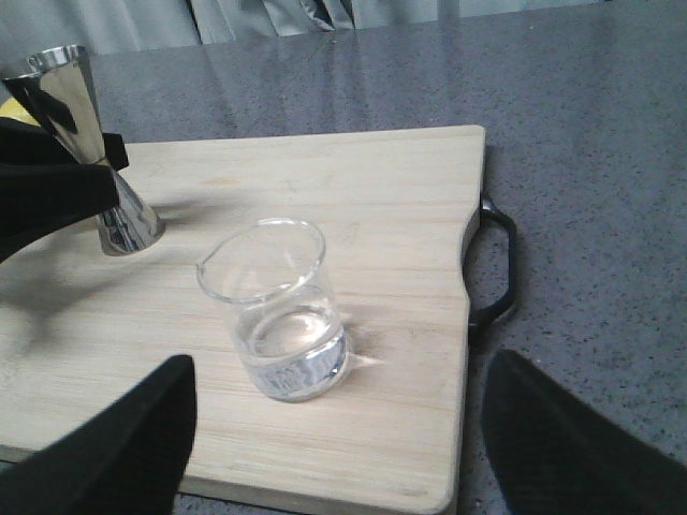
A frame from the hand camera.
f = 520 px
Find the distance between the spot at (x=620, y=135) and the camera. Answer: 36.4 centimeters.
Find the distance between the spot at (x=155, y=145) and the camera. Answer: 45.1 centimeters.
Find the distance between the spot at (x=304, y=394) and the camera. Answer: 20.9 centimeters.
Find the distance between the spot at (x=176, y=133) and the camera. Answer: 51.3 centimeters.
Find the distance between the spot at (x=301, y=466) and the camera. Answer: 19.1 centimeters.
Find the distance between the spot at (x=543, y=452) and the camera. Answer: 8.8 centimeters.
